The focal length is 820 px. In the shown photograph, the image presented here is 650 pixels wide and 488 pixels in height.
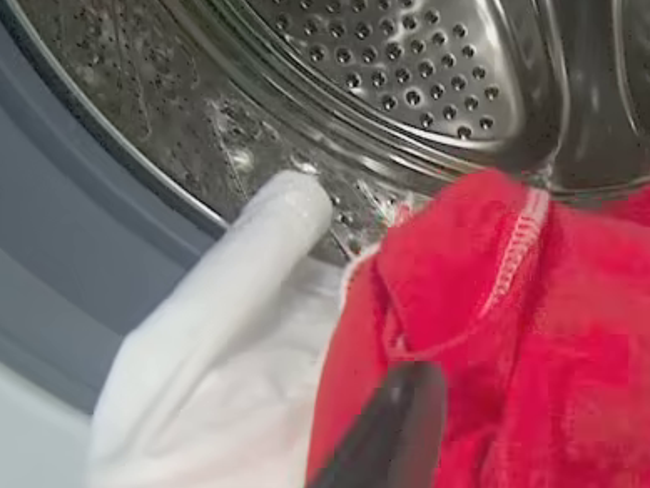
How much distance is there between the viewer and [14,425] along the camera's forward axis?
264 millimetres

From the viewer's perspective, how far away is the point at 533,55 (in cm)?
49.6

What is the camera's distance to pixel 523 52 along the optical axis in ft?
1.63

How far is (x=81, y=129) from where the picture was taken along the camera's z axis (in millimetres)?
284

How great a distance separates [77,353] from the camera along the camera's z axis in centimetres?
24.9

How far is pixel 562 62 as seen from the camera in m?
0.49

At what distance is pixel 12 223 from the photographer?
0.24 m

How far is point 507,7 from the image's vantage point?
0.49 meters

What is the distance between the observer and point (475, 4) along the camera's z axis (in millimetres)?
496
